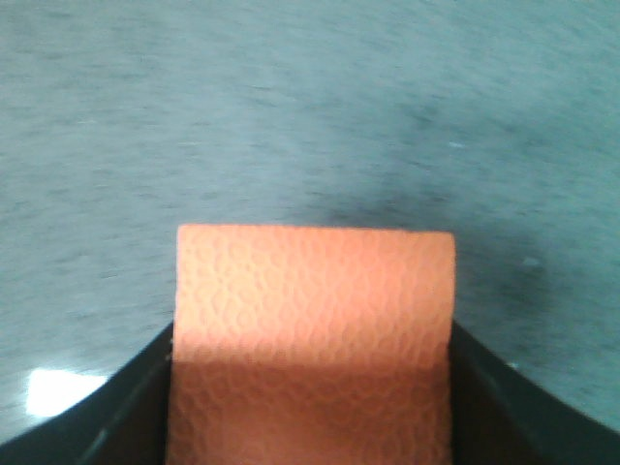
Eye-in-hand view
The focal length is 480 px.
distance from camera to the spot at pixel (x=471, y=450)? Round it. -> 6 centimeters
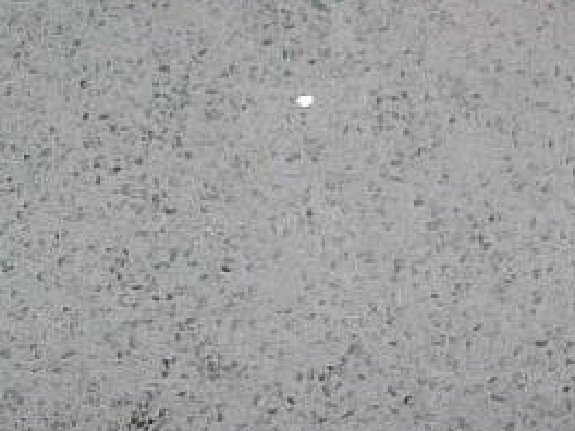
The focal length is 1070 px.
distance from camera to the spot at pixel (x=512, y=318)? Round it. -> 27 centimeters
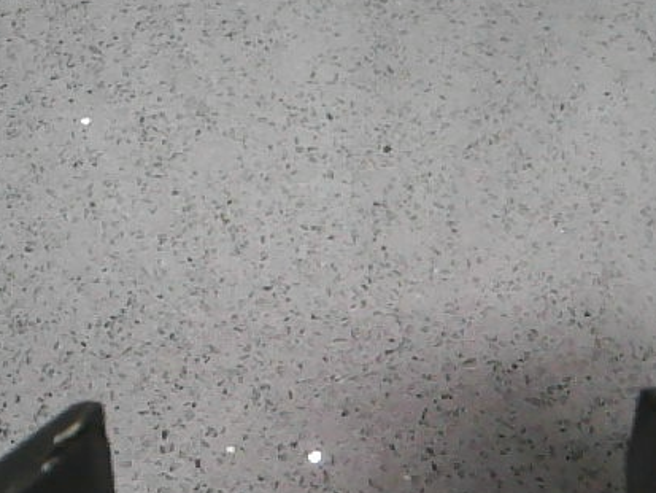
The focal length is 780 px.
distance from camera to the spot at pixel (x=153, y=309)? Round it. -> 28 centimeters
